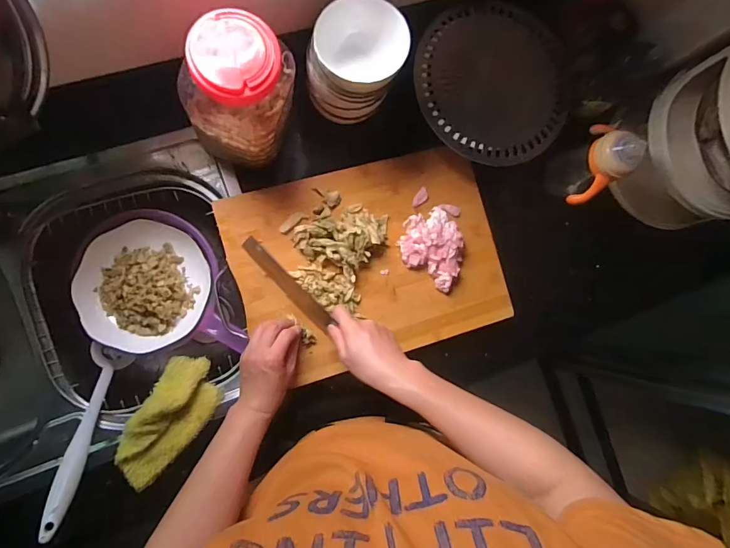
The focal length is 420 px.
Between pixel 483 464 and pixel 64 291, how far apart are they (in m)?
0.594

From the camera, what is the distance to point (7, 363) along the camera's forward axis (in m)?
0.711

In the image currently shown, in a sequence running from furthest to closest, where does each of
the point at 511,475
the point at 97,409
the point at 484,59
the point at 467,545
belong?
1. the point at 484,59
2. the point at 97,409
3. the point at 511,475
4. the point at 467,545

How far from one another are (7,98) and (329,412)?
649 mm

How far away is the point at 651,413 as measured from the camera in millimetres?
1444

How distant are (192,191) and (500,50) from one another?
0.500m

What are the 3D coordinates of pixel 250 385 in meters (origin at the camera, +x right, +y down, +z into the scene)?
(-0.142, 0.136, 0.509)

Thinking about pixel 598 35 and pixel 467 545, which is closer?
pixel 467 545

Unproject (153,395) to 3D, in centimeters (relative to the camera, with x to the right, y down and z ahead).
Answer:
(-28.9, 16.5, 55.9)

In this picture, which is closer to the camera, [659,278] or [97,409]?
[97,409]

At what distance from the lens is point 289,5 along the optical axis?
0.537 metres

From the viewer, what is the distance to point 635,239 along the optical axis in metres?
1.098

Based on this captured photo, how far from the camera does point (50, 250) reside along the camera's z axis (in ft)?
1.860

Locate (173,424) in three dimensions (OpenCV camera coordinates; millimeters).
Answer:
(-262, 205, 561)

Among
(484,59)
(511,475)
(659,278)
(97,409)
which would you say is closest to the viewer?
(511,475)

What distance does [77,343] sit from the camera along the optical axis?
594 mm

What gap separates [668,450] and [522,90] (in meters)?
1.398

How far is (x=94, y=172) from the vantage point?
1.872 feet

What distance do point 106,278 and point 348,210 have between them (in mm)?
374

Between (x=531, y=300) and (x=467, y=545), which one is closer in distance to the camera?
(x=467, y=545)

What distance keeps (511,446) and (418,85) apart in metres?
0.483

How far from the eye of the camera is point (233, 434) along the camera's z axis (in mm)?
476

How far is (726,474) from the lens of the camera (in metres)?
1.351
